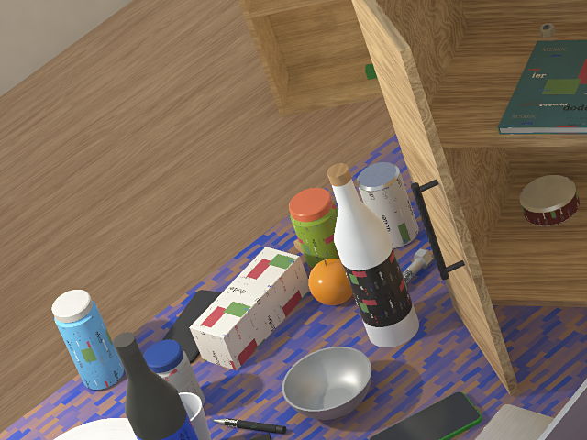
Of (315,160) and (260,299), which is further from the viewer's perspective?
(315,160)

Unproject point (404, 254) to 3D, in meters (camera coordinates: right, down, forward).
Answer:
(0.167, 0.052, 3.722)

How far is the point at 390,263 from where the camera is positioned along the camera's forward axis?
3.491 m

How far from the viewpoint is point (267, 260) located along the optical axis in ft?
12.123

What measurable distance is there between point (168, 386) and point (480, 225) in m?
0.586

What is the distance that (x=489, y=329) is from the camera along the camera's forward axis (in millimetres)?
3336

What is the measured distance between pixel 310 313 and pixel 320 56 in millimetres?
2243

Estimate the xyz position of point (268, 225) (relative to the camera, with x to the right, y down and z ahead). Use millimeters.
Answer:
(-56, 11, 5481)

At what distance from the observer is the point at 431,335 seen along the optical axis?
356.0cm

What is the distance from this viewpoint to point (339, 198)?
3431 millimetres

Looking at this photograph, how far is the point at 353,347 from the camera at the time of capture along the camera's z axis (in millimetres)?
3589

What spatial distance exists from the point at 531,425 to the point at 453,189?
14.47 inches

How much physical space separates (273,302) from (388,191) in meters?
0.237

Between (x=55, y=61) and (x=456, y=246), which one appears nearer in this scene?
(x=456, y=246)

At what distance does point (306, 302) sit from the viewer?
3702 mm

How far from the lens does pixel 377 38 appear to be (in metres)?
3.187

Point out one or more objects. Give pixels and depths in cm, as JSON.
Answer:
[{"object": "bottle", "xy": [371, 266], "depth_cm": 347.5}, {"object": "jar", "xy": [87, 339], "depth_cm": 361.6}]

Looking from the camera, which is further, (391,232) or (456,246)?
(391,232)
